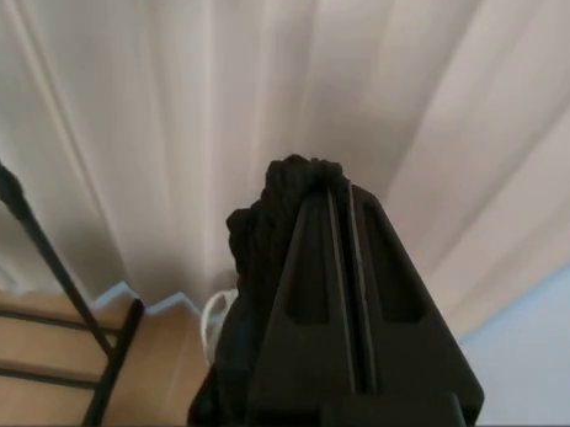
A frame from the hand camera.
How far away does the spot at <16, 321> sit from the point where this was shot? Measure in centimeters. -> It's roughly 130.7cm from the lens.
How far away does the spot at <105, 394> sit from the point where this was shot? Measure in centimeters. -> It's roughly 117.6cm from the lens.
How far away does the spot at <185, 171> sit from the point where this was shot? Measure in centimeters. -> It's roughly 83.1cm from the lens.
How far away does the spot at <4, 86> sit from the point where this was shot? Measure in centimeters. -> It's roughly 73.2cm from the lens.
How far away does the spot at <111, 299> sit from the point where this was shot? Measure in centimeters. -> It's roughly 137.5cm from the lens.
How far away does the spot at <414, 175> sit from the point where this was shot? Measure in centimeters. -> It's roughly 71.1cm from the lens.
